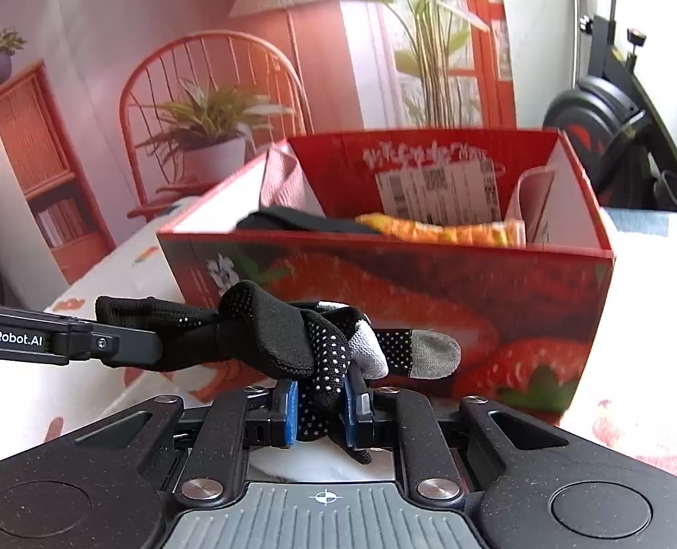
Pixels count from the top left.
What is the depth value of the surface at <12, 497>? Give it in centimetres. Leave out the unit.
4.1
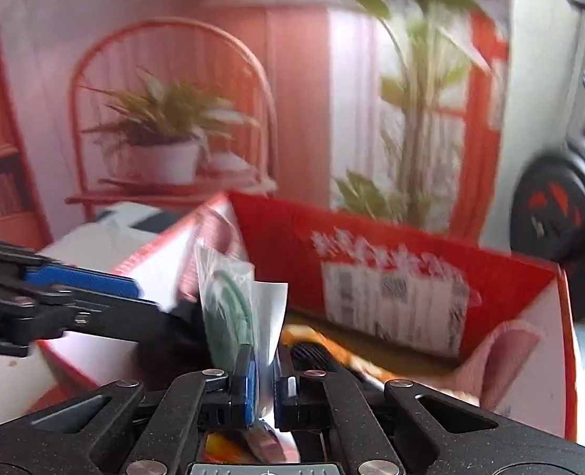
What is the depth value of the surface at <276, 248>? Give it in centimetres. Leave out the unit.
37.3
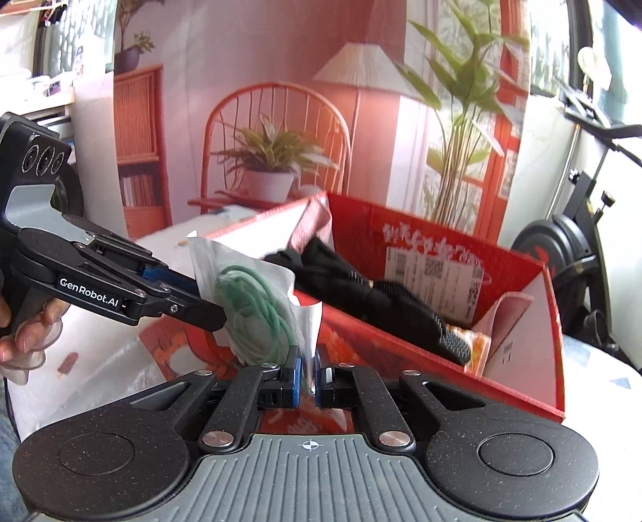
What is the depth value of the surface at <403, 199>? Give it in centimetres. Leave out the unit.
78.8
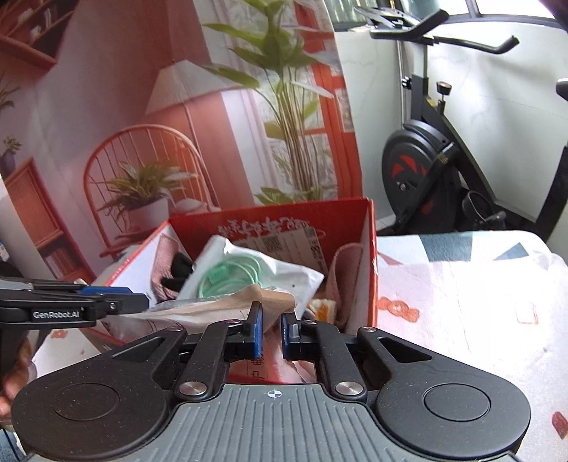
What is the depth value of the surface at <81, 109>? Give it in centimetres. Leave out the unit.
56.4
